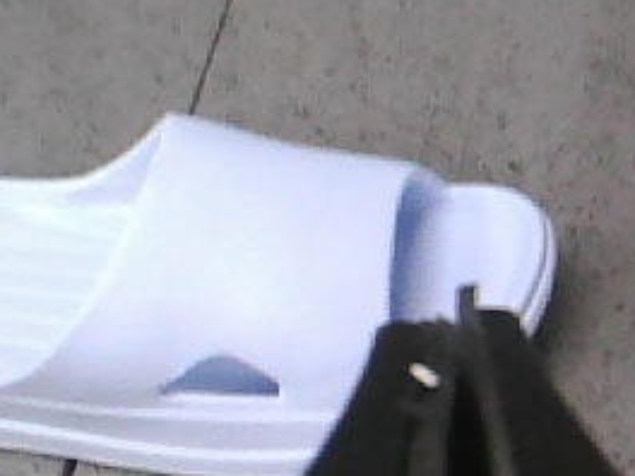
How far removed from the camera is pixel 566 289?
1.240 feet

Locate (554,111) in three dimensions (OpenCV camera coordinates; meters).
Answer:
(0.090, -0.047, 0.442)

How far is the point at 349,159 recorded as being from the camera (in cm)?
36.1

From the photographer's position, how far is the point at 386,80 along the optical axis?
0.464 m

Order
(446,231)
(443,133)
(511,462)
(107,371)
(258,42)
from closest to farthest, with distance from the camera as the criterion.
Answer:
(511,462)
(107,371)
(446,231)
(443,133)
(258,42)

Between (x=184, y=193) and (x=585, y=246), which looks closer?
(x=184, y=193)

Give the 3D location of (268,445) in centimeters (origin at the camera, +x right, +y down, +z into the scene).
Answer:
(-1.3, 5.5, 32.8)

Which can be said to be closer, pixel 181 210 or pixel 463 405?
pixel 463 405

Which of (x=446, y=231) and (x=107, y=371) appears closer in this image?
(x=107, y=371)

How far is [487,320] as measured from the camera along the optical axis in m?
0.113

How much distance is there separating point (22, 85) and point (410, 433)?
1.357 feet

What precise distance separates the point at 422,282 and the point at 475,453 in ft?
0.863

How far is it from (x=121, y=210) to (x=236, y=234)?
0.211 ft

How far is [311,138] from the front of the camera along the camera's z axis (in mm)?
442

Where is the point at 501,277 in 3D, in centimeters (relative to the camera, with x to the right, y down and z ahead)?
(5.4, 1.2, 34.6)

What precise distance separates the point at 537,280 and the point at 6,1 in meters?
0.298

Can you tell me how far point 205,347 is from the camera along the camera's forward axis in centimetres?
32.2

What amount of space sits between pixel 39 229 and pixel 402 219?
116mm

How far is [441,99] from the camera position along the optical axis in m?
0.453

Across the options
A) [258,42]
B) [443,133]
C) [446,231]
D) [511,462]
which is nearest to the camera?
[511,462]

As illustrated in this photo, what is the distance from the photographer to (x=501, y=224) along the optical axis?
0.360 metres

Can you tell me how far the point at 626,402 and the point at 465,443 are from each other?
0.861ft

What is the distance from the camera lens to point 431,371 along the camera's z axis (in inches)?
3.99
